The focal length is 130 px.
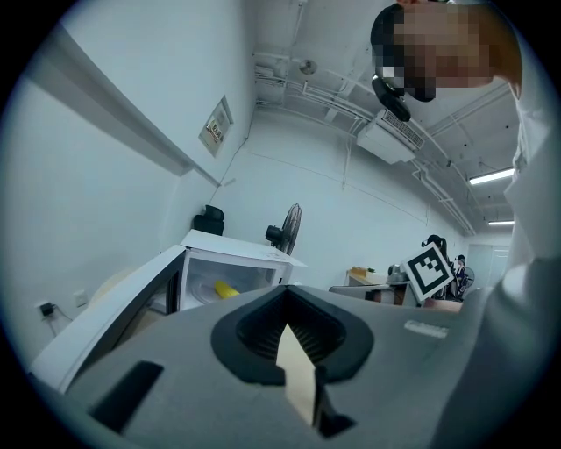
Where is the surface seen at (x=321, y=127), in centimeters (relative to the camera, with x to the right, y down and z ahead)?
(67.3, -165.7, 200.7)

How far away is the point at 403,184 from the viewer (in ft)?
7.21

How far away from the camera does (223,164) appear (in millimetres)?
1574

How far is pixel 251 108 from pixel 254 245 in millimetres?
2173

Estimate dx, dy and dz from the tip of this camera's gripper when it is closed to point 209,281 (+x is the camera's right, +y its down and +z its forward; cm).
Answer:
(-33.5, 21.5, 40.7)

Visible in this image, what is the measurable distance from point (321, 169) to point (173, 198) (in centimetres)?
201.6

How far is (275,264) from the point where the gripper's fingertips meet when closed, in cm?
35.2

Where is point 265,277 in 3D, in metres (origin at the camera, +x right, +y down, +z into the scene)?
(-0.071, 0.222, 0.494)

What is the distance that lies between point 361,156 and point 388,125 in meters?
0.77

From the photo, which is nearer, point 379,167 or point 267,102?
point 267,102

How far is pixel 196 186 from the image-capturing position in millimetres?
1235

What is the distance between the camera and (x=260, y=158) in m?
1.91

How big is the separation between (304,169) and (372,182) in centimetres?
130.3

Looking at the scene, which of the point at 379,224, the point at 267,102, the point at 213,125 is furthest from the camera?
the point at 379,224

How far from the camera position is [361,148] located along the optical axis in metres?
2.09

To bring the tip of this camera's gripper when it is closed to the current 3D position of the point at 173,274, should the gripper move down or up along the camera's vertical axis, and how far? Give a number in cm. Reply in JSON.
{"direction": "down", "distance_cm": 5.2}

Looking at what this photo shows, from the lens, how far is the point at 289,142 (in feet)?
6.43

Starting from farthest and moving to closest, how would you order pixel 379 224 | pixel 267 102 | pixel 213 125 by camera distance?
pixel 379 224 > pixel 267 102 > pixel 213 125

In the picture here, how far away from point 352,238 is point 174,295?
228.3cm

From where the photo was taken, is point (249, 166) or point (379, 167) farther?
point (379, 167)

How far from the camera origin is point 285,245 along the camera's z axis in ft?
4.43

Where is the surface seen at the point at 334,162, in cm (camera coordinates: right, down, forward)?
(86.0, -98.4, 203.5)

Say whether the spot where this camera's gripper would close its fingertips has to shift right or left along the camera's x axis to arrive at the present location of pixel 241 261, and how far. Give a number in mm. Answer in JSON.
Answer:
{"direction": "left", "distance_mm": 134}

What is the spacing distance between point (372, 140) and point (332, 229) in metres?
1.60

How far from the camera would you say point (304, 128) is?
1981 mm

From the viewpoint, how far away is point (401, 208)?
7.140 ft
